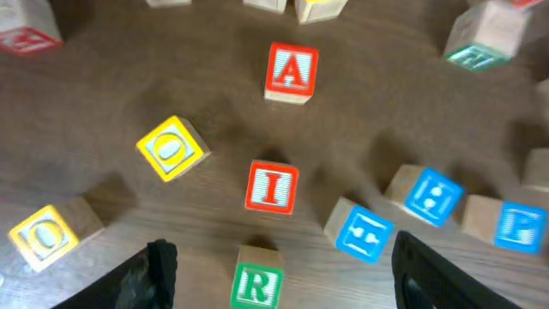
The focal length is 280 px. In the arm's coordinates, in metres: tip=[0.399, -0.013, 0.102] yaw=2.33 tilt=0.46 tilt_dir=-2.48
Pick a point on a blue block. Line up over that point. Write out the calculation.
Blue block: pixel (521, 226)
Going straight down, the gripper lands at: (267, 209)
Offset right in the picture ~ 0.169 m
Offset up in the picture ~ -0.013 m
Picture right, in the arm's axes = (cos(yaw), sin(yaw)) = (cos(2.33), sin(2.33)) = (-0.688, 0.725)
Picture up, in the arm's axes = (-sin(yaw), cos(yaw)) = (-0.725, -0.688)
Move = offset right * picture right + offset up * picture up = 0.169 * (-0.688, 0.725) + (-0.013) * (-0.725, -0.688) = (-0.107, 0.131) m
New position = tip + move = (0.399, -0.013) + (-0.107, 0.131) = (0.292, 0.118) m
Length of the move = sqrt((-0.107)**2 + 0.131**2) = 0.169 m
Lined up before the move (within 0.02 m)? 0.169 >= 0.02, so no
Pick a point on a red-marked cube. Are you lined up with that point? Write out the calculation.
Red-marked cube: pixel (273, 176)
Going straight down, the gripper lands at: (267, 209)
Offset right in the picture ~ 0.003 m
Offset up in the picture ~ 0.021 m
Picture right, in the arm's axes = (cos(yaw), sin(yaw)) = (cos(2.33), sin(2.33)) = (-0.688, 0.725)
Picture up, in the arm's axes = (-sin(yaw), cos(yaw)) = (-0.725, -0.688)
Move = offset right * picture right + offset up * picture up = 0.003 * (-0.688, 0.725) + 0.021 * (-0.725, -0.688) = (-0.017, -0.012) m
New position = tip + move = (0.399, -0.013) + (-0.017, -0.012) = (0.382, -0.025) m
Length of the move = sqrt((-0.017)**2 + (-0.012)**2) = 0.021 m
Lined up (within 0.02 m)? 0.021 >= 0.02, so no
